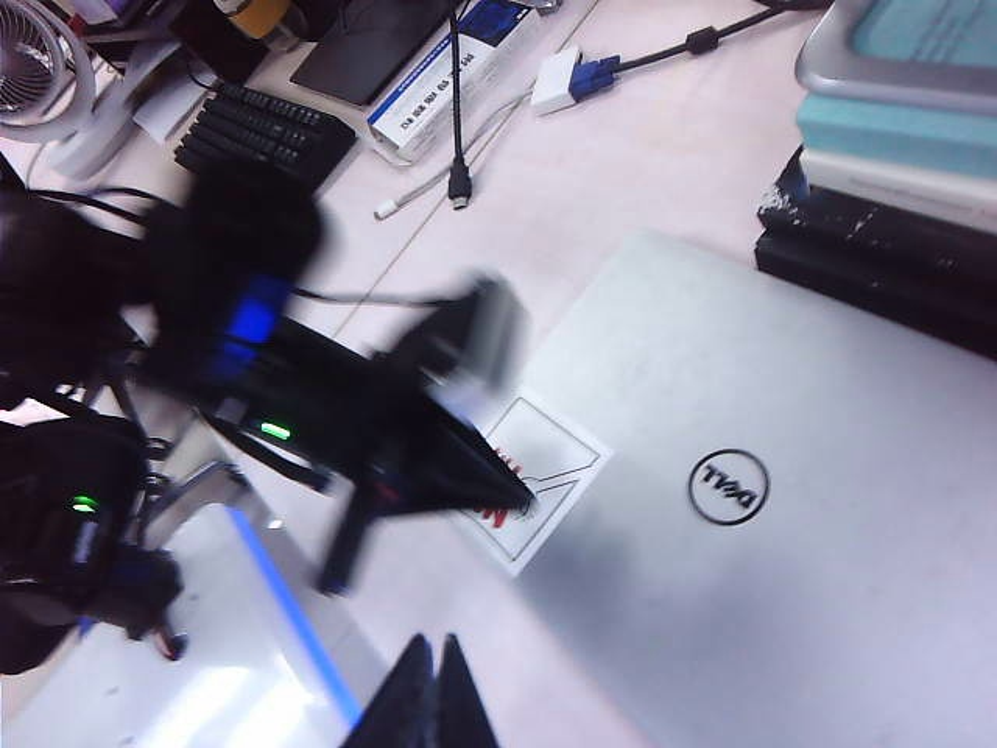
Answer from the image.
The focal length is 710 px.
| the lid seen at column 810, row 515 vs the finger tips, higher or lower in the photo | higher |
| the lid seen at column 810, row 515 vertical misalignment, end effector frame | down by 0.151 m |
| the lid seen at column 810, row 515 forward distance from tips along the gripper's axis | 0.192 m |
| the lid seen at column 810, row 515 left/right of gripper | right |
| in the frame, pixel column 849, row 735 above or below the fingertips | below |
